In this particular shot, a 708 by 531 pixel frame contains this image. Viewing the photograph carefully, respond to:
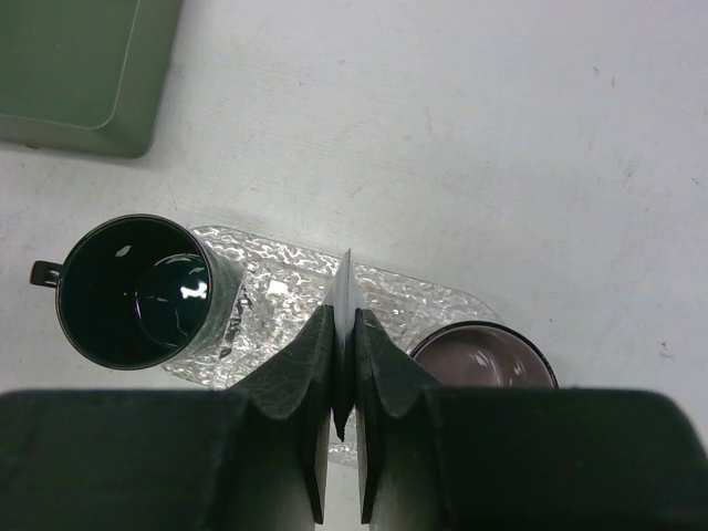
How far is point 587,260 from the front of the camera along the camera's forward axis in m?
0.336

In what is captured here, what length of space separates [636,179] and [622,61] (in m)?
0.104

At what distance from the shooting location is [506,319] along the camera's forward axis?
32.9 centimetres

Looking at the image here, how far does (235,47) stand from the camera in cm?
36.3

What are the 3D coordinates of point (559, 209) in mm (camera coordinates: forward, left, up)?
(342, -164, 43)

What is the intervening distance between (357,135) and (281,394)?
303mm

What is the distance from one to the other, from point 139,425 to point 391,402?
4.6 centimetres

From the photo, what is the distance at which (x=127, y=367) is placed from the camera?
233mm

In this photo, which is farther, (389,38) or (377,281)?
(389,38)

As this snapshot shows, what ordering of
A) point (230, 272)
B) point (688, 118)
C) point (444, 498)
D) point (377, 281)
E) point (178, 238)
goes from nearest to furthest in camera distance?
point (444, 498) < point (178, 238) < point (230, 272) < point (377, 281) < point (688, 118)

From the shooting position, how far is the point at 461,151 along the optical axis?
13.76 inches

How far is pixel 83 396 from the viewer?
0.033 m

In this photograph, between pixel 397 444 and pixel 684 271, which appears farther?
pixel 684 271

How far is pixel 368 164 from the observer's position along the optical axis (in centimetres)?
34.8

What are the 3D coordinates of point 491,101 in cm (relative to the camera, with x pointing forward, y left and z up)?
(35.6, -11.5, 13.4)

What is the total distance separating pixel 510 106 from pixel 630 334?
0.202 m

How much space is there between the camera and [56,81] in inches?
14.04

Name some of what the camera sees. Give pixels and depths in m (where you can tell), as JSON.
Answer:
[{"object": "pale toothpaste tube", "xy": [346, 282]}, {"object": "clear textured tray", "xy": [277, 290]}, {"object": "brownish mug", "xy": [481, 356], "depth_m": 0.311}]
